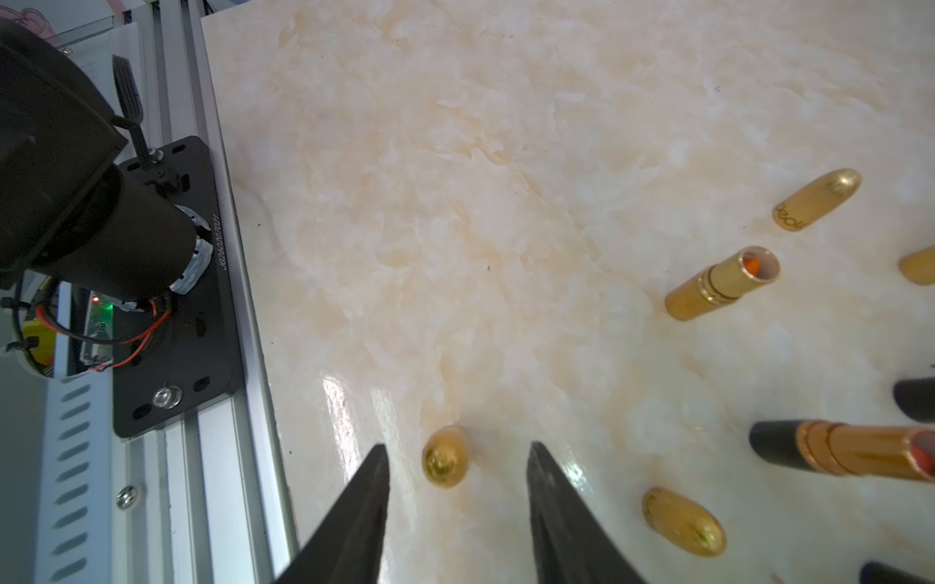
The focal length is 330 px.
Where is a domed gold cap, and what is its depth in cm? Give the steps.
Position in the image: (683, 521)
Endpoints: (672, 542), (696, 503)
Size in the image = √((696 - 672)² + (542 - 503)²) = 46 px
Actual size ≈ 1.9 cm
Distance = focal length · actual size / size in the image = 330 · 1.9 / 46 = 13.6 cm
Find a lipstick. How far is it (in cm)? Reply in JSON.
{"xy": [835, 448], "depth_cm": 12.8}
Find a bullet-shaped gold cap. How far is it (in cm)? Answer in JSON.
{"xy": [819, 197], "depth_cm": 18.5}
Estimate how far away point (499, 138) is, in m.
0.248
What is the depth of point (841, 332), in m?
0.182
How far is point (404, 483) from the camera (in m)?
0.170
